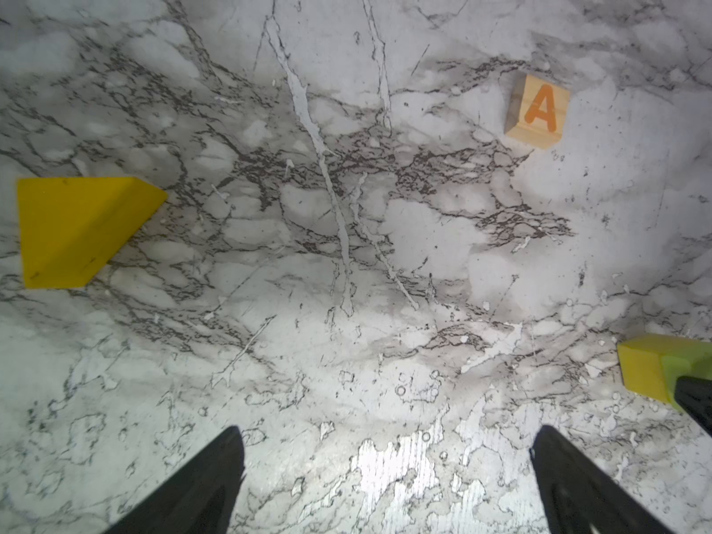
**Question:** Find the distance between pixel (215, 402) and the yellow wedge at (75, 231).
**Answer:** 94 millimetres

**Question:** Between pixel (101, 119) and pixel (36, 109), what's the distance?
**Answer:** 27 millimetres

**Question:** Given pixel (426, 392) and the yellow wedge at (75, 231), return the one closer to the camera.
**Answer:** the yellow wedge at (75, 231)

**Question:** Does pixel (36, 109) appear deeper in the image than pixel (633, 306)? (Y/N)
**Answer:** N

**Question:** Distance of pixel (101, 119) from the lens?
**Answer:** 163 millimetres

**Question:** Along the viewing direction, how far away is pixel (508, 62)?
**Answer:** 183 millimetres

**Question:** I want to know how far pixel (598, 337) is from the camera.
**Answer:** 183 millimetres

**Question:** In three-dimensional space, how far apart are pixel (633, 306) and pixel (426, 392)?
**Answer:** 156 millimetres

